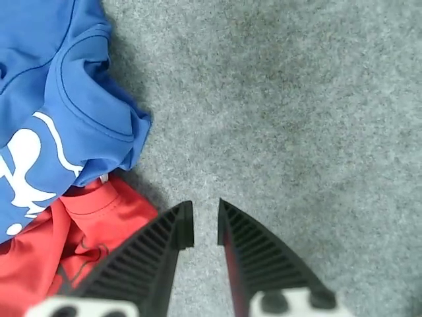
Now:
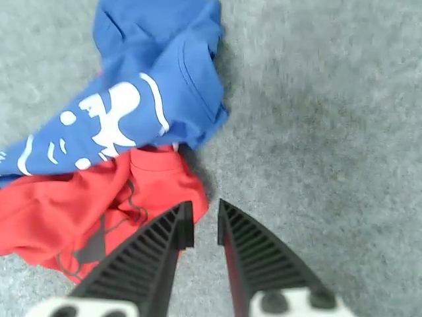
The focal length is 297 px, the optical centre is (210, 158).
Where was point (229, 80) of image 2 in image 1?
[140, 79]
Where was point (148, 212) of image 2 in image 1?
[108, 247]
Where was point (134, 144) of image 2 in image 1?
[55, 194]
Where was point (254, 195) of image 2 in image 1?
[207, 193]
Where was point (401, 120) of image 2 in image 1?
[335, 64]
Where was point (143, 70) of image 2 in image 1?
[38, 108]
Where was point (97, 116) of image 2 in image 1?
[4, 177]
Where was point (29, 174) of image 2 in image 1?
out of view
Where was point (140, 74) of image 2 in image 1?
[36, 115]
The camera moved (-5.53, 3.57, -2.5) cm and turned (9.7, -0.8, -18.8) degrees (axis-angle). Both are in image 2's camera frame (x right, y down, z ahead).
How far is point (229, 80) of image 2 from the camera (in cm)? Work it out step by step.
In image 1: (140, 79)
Lens distortion: small
Corrected for the turn = (140, 79) rotated by (-9.7, 0.8, 18.8) degrees = (167, 114)
Shift in x = 167 - 229 = -62 px
Pixels from centre = 167 - 210 = -43 px
Depth = (focal length × move right - pixels from centre × move ahead) / shift = (297 × (-5.53) - (-43) × (-2.5)) / (-62) = (-1642.41 - 107.5) / (-62) = -1749.91 / (-62) = 28.2 cm
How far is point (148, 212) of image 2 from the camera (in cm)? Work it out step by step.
In image 1: (108, 247)
Lens distortion: small
Corrected for the turn = (108, 247) rotated by (-9.7, 0.8, 18.8) degrees = (74, 263)
Shift in x = 74 - 148 = -74 px
Pixels from centre = 74 - 210 = -136 px
Depth = (focal length × move right - pixels from centre × move ahead) / shift = (297 × (-5.53) - (-136) × (-2.5)) / (-74) = (-1642.41 - 340) / (-74) = -1982.41 / (-74) = 26.8 cm
